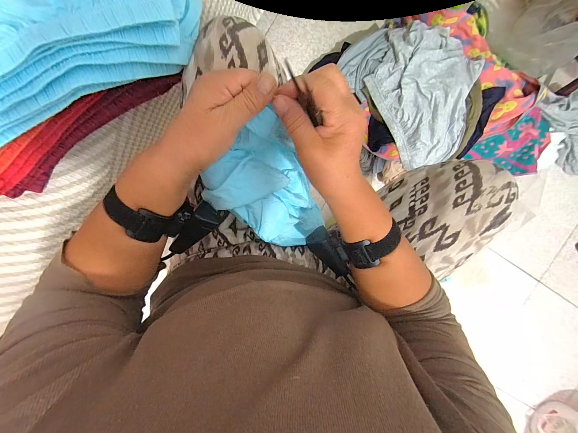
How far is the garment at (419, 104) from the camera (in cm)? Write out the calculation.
Endpoints: (371, 33), (455, 157)
Actual size ≈ 37.7 cm
Apparent size = √((455 − 371)² + (157 − 33)²) = 150 px
Focal length ≈ 250 px
Distance = focal length × actual size ÷ apparent size = 250 × 37.7 ÷ 150 = 62.8 cm
